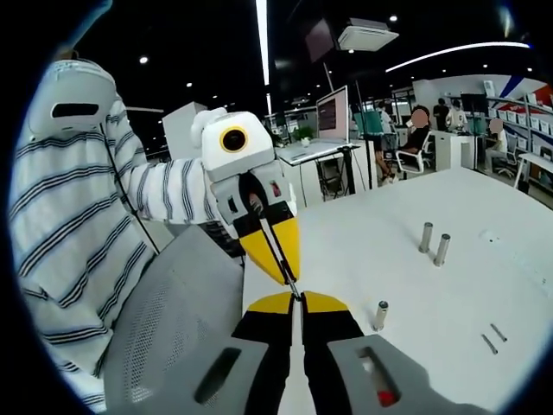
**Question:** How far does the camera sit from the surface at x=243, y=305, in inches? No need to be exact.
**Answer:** 12 inches

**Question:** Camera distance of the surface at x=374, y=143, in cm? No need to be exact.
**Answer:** 208 centimetres

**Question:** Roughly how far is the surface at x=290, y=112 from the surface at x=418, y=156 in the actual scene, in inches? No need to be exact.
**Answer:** 156 inches

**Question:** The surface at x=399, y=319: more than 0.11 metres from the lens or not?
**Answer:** yes

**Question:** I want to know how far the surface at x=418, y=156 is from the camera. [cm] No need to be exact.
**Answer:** 175 centimetres

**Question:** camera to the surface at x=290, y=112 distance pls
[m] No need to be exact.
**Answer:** 4.72 metres

